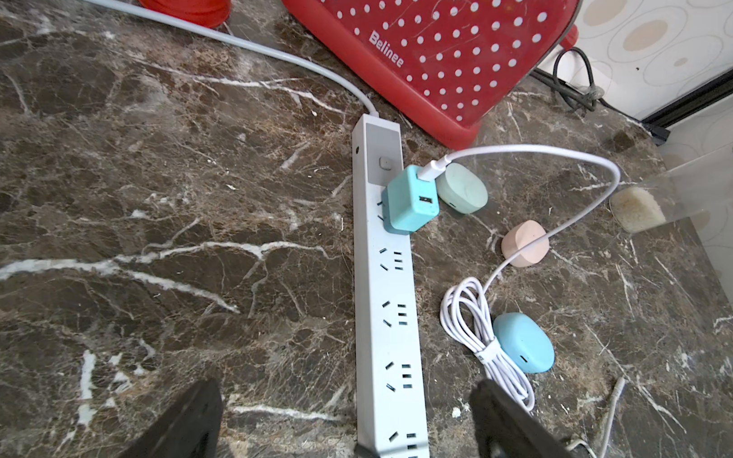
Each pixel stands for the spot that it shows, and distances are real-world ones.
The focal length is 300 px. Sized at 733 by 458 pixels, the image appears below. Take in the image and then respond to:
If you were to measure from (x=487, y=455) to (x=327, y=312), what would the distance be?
0.576ft

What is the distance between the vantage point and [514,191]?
422mm

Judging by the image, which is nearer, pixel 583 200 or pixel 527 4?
pixel 527 4

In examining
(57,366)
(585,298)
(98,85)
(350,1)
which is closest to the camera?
(57,366)

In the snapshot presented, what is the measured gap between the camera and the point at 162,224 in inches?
8.56

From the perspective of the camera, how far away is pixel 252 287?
231 millimetres

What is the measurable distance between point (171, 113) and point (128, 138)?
0.040 meters

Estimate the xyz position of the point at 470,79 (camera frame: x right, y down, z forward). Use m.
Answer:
(0.102, -0.140, 0.309)

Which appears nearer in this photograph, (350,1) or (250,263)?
(250,263)

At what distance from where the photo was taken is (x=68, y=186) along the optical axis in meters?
0.198

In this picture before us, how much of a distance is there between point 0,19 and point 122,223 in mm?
186

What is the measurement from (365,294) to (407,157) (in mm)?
175

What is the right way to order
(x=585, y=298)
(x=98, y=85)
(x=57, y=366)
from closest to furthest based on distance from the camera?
(x=57, y=366)
(x=98, y=85)
(x=585, y=298)

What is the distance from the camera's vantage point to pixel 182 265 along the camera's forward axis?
8.44 inches

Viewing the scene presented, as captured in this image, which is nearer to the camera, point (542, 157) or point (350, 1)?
point (350, 1)

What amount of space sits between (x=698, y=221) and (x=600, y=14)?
17.26 inches

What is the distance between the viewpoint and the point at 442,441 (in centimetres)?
25.9

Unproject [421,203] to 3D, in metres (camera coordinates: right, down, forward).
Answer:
(0.041, -0.018, 0.235)

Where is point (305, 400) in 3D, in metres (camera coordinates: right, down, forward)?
(-0.046, 0.118, 0.222)

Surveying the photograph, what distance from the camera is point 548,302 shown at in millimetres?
375

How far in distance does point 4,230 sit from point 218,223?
4.99 inches

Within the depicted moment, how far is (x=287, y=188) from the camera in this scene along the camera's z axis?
273 millimetres

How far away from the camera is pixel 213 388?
89 mm
